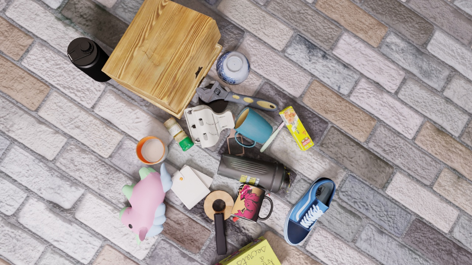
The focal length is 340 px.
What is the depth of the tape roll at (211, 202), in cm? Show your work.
Edge pixels: (203, 204), (233, 204)
Physical span: about 9.4 cm
Span in the image = 233 - 203 = 30 px
Distance = focal length * physical span / span in the image = 340 * 9.4 / 30 = 106.5 cm
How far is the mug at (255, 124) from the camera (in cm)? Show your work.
Edge pixels: (237, 116), (267, 140)
Physical span: about 11.9 cm
Span in the image = sqrt((267 - 237)^2 + (140 - 116)^2) = 38 px
Distance = focal length * physical span / span in the image = 340 * 11.9 / 38 = 106.5 cm
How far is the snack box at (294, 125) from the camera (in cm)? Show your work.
Edge pixels: (284, 108), (308, 149)
Physical span: about 15.0 cm
Span in the image = sqrt((308 - 284)^2 + (149 - 108)^2) = 48 px
Distance = focal length * physical span / span in the image = 340 * 15.0 / 48 = 106.2 cm
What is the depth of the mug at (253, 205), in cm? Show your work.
Edge pixels: (232, 208), (273, 208)
Physical span: about 12.4 cm
Span in the image = 273 - 232 = 41 px
Distance = focal length * physical span / span in the image = 340 * 12.4 / 41 = 102.8 cm
